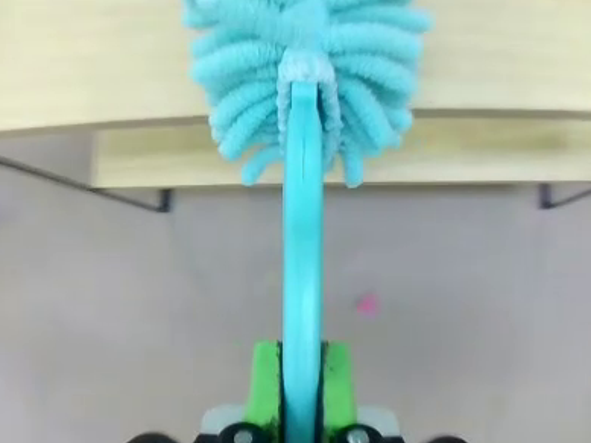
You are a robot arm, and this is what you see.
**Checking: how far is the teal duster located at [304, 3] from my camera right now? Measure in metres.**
0.136 m

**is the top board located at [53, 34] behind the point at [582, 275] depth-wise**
No

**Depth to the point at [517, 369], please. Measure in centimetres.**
49.1 cm

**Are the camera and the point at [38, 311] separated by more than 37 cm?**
Yes

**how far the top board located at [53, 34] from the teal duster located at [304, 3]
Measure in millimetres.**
152 mm

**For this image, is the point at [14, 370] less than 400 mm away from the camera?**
No

